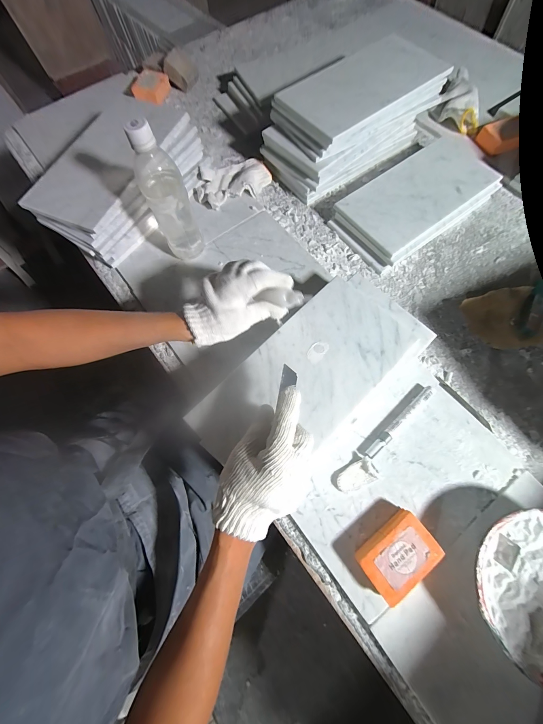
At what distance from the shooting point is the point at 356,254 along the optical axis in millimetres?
520

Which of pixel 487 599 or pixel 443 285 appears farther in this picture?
pixel 443 285

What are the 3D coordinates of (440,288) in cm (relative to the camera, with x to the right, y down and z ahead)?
(31.2, -13.7, 50.0)

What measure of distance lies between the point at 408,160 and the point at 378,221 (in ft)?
0.600

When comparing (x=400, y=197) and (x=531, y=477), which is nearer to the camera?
(x=531, y=477)

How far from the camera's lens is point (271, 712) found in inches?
36.33

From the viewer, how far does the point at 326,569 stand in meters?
0.361

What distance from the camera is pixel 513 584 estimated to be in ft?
1.026

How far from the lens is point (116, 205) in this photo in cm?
45.1

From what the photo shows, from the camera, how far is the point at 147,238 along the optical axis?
0.534 meters

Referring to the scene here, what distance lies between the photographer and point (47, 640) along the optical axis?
14.8 cm

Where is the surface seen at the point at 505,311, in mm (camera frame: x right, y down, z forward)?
(406, -88, 469)

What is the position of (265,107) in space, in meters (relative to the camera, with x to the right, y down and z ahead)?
(-0.013, -0.558, 0.592)

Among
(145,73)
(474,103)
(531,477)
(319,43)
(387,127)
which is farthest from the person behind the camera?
(319,43)

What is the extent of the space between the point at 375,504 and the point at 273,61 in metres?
1.005

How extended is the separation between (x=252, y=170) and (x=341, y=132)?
0.629 ft

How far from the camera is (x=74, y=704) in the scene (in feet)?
0.505

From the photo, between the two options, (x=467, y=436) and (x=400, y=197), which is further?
(x=400, y=197)

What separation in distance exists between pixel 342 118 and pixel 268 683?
1.630 meters

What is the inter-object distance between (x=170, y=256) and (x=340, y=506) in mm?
519

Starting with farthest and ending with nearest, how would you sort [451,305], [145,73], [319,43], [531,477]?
[319,43] > [145,73] > [451,305] > [531,477]

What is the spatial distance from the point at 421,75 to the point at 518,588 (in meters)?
0.807

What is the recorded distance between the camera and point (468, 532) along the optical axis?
1.196 feet
